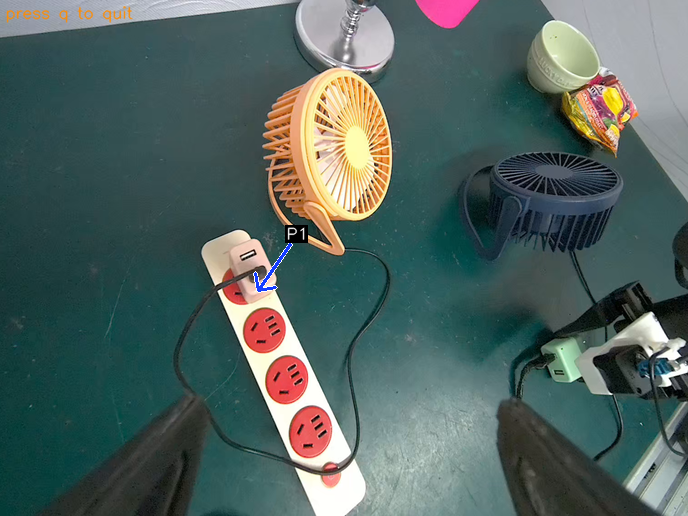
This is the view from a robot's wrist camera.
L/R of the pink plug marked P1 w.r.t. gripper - left
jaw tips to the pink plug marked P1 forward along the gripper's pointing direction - 5.2 inches
